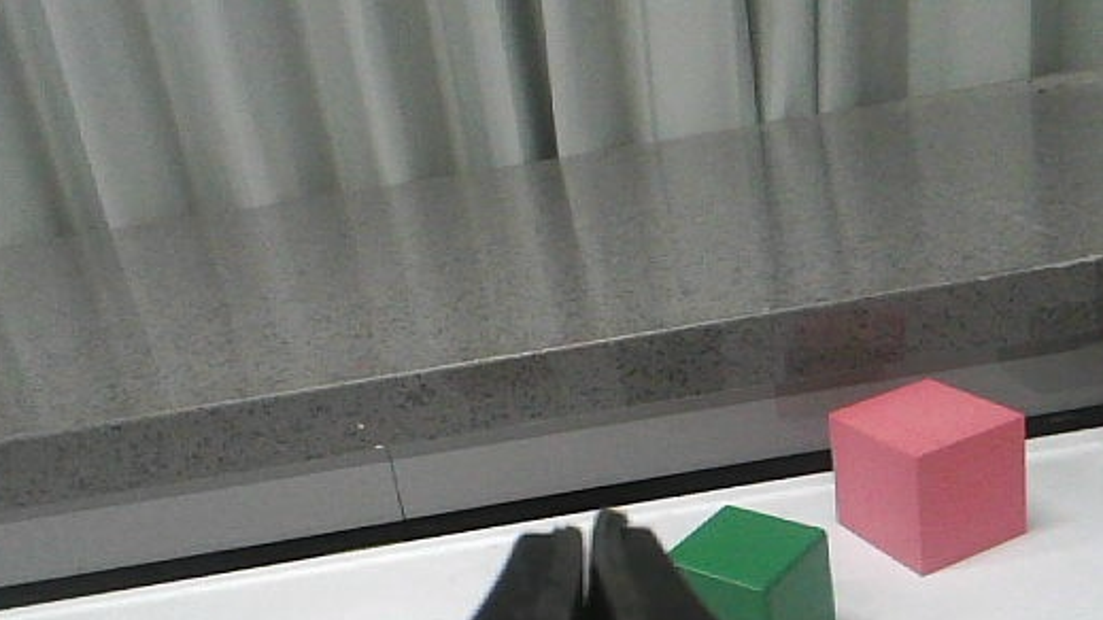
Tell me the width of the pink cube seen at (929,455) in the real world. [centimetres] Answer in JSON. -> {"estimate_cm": 8.3}
